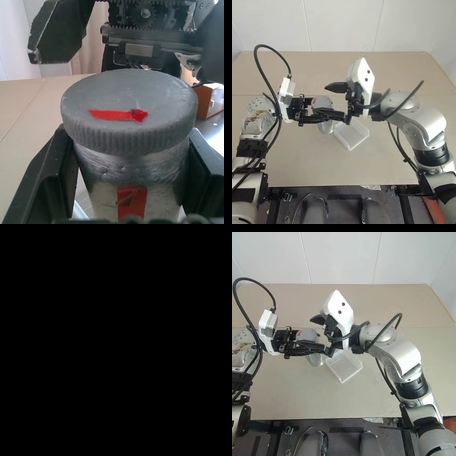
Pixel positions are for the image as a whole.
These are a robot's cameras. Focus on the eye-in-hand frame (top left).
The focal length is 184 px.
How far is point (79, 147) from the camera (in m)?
0.07
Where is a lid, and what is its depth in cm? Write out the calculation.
Location: (128, 115)
Edges: (61, 112), (196, 112)
Size in pixels = 196 - 61 = 135 px
Real size ~ 4.4 cm
Distance from the camera = focal length * real size / size in pixels = 184 * 4.4 / 135 = 6.0 cm
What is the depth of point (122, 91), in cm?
6.9
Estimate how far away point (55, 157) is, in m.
0.07
